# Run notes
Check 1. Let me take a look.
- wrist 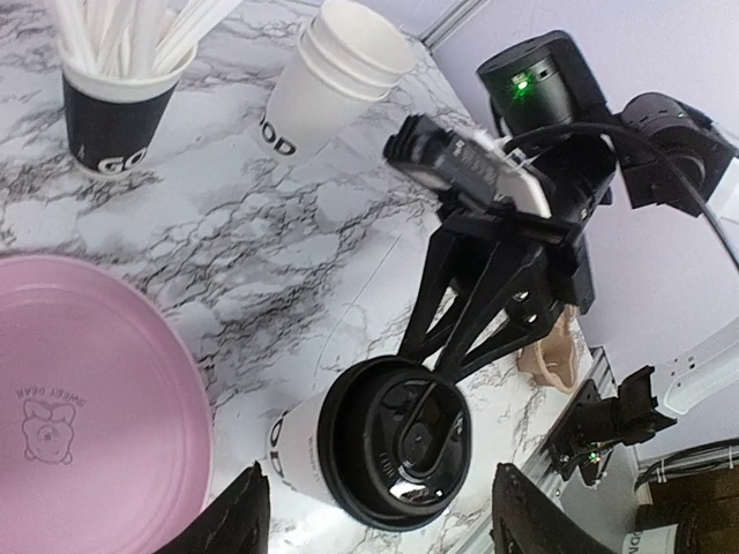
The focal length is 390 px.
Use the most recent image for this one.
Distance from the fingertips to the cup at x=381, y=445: 6 centimeters.
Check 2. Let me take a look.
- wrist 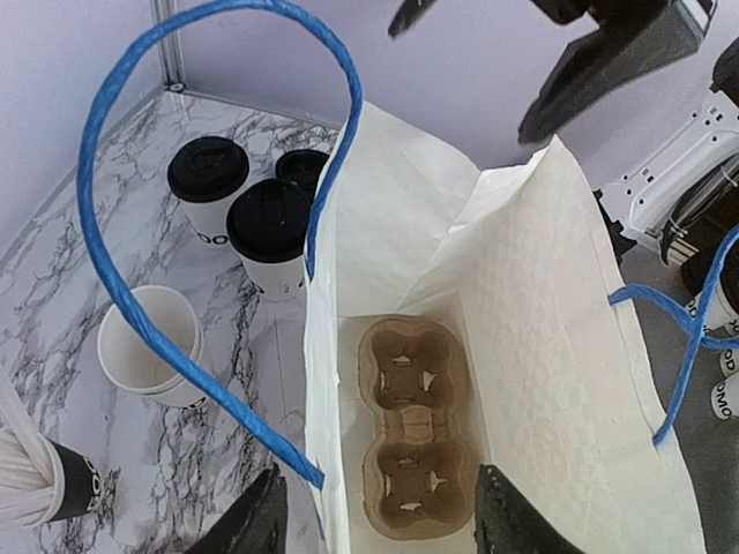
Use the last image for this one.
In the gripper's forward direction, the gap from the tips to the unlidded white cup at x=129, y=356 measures 17 centimeters.
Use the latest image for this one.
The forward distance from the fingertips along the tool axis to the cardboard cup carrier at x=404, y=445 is 18 centimeters.
